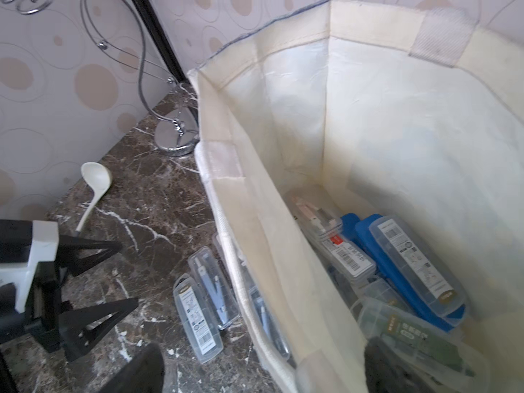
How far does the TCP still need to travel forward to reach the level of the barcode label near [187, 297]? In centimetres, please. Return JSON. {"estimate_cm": 24.5}
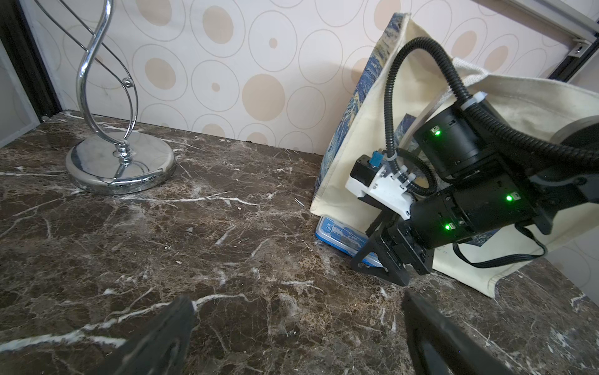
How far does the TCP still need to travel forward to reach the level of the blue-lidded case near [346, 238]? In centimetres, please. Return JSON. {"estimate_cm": 22.0}
